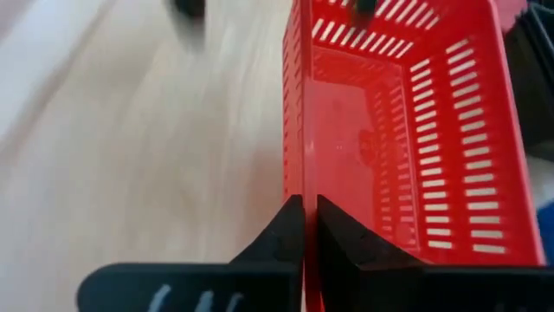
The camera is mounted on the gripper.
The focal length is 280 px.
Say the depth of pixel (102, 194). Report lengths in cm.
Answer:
It's roughly 16.5 cm from the lens.
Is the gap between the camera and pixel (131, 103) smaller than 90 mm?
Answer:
no
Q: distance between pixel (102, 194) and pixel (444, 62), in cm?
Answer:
It's about 22.3 cm.
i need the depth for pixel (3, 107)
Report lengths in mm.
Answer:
That's 173 mm.
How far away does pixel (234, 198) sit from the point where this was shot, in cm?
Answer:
That's 18.5 cm.
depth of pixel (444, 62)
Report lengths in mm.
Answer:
Its depth is about 175 mm.
